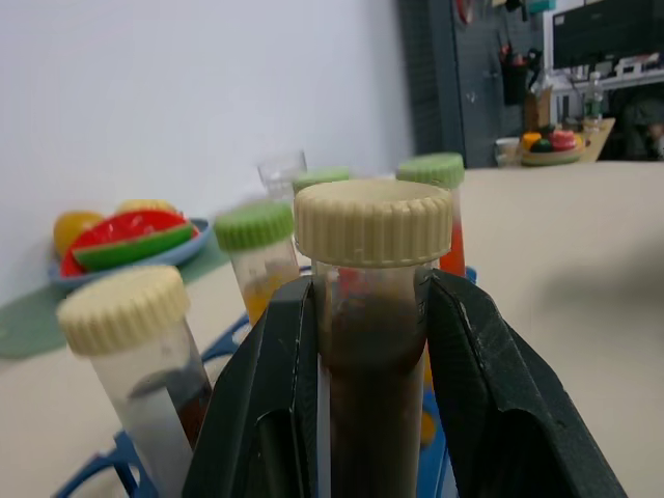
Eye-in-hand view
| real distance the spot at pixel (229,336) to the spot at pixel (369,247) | 18.1 centimetres |
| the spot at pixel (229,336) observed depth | 23.6 centimetres |
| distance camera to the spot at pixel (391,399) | 8.9 centimetres |
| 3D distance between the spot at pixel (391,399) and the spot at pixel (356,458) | 1.8 centimetres |
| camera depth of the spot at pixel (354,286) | 8.1 centimetres |
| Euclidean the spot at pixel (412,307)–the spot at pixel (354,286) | 1.3 centimetres |
